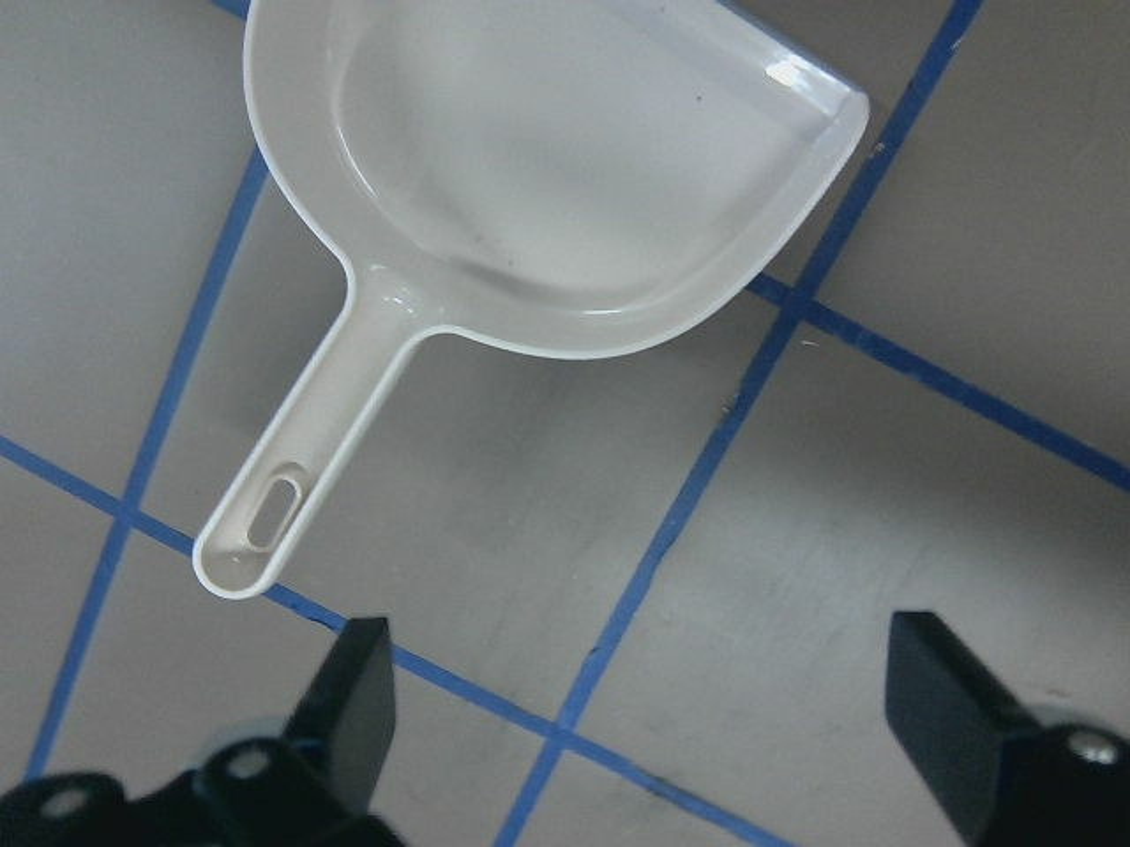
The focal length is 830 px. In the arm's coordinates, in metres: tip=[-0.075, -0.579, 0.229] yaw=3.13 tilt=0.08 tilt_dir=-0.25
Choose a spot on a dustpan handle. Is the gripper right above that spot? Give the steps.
Dustpan handle: pixel (241, 551)
Going straight down, the gripper lands at: (652, 416)
Error right in the image ~ -0.152 m
Error up in the image ~ -0.035 m
Image right, in the arm's axes = (cos(yaw), sin(yaw)) = (cos(3.13), sin(3.13)) = (-1.000, 0.012)
Image up, in the arm's axes = (-sin(yaw), cos(yaw)) = (-0.012, -1.000)
Move = error right * image right + error up * image up = -0.152 * (-1.000, 0.012) + (-0.035) * (-0.012, -1.000) = (0.152, 0.033) m
Target = tip + move = (-0.075, -0.579) + (0.152, 0.033) = (0.077, -0.546) m
Distance to move = sqrt(0.152**2 + 0.033**2) = 0.156 m
Lined up (within 0.02 m)? 0.156 >= 0.02, so no
